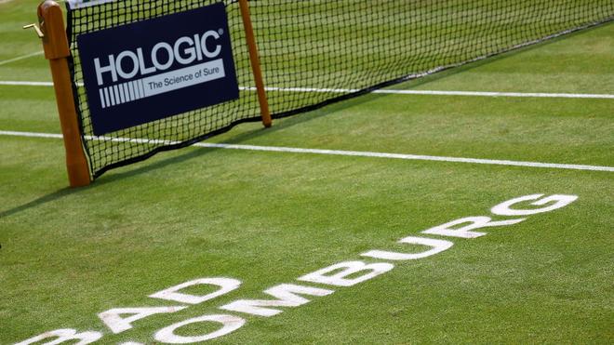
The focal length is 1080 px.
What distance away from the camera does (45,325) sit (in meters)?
8.12

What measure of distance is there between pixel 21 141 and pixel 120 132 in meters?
1.39

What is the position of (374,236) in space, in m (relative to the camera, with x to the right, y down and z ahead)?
(0.57, 0.55, 9.21)

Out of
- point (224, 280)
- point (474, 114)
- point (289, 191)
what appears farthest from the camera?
point (474, 114)

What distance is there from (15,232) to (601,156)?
19.3 ft

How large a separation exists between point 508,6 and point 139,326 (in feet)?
44.6

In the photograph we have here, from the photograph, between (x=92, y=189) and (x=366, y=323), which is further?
(x=92, y=189)

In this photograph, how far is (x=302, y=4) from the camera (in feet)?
68.4

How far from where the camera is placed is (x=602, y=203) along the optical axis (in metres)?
9.37

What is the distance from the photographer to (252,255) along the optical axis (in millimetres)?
9133

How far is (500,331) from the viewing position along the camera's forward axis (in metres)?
6.96

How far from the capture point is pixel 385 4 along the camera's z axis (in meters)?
21.8

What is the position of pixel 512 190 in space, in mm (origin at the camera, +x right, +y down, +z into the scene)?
(1905, 164, 10047)

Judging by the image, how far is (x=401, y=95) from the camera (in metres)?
14.8

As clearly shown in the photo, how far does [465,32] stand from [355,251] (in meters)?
10.3

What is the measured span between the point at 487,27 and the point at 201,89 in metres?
6.77

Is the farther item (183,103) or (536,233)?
(183,103)

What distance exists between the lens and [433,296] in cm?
772

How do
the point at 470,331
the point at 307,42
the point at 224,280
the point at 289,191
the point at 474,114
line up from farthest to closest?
the point at 307,42, the point at 474,114, the point at 289,191, the point at 224,280, the point at 470,331

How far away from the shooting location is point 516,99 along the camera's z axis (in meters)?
13.6

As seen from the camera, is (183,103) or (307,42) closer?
(183,103)

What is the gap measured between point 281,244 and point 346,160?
280 cm

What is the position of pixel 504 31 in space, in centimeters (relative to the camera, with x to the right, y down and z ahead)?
(332, -237, 1816)
